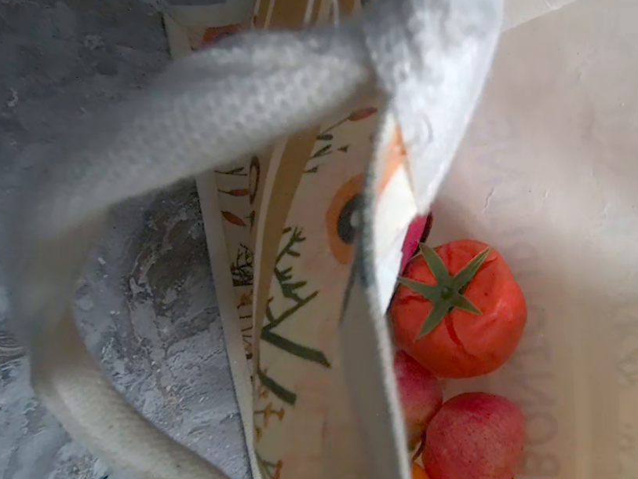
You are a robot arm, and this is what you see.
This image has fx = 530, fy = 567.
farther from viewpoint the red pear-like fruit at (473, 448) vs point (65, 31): Point (65, 31)
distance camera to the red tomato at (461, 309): 26.8 cm
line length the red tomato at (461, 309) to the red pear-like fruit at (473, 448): 7.1 cm
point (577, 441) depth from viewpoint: 26.3 cm
